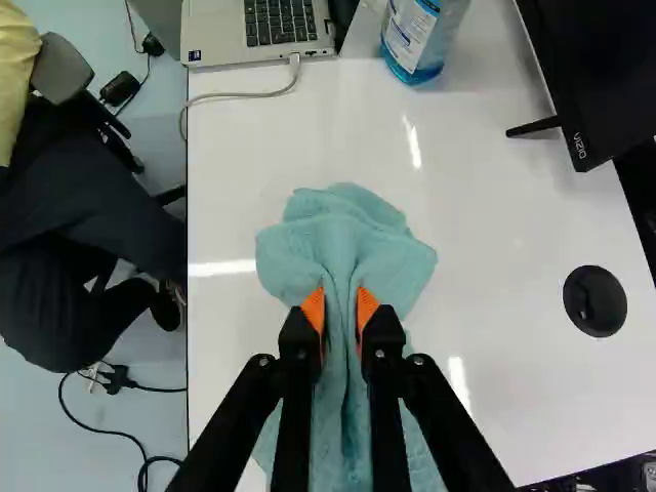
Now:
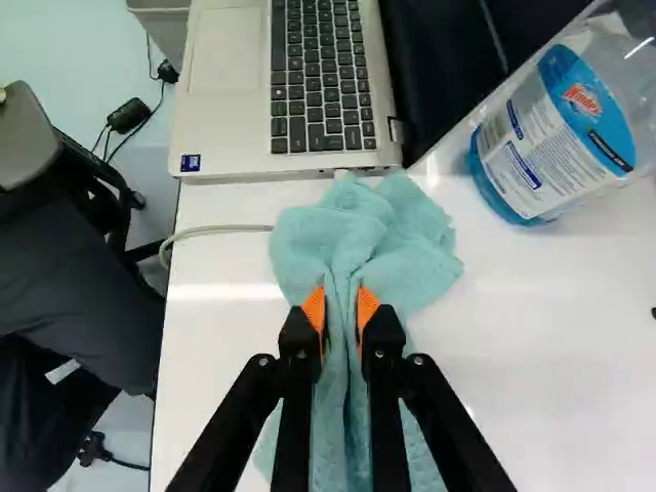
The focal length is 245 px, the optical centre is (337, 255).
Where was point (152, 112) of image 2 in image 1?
[141, 83]
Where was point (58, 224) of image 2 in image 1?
[88, 145]
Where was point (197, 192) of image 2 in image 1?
[200, 77]
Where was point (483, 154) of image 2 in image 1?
[384, 35]
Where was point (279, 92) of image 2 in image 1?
[250, 9]
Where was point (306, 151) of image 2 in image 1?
[271, 43]
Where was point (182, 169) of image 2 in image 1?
[189, 59]
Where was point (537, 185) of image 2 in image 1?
[408, 42]
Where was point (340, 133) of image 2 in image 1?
[292, 31]
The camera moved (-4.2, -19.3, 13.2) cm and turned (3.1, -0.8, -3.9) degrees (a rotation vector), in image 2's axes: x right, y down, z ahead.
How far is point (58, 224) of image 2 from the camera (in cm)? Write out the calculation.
Same point in image 1: (88, 145)
Lens distortion: too large to triangulate
Depth by eye: about 39.8 cm
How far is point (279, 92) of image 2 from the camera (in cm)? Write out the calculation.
Same point in image 1: (250, 9)
Lens distortion: too large to triangulate
Depth by eye: about 24.9 cm
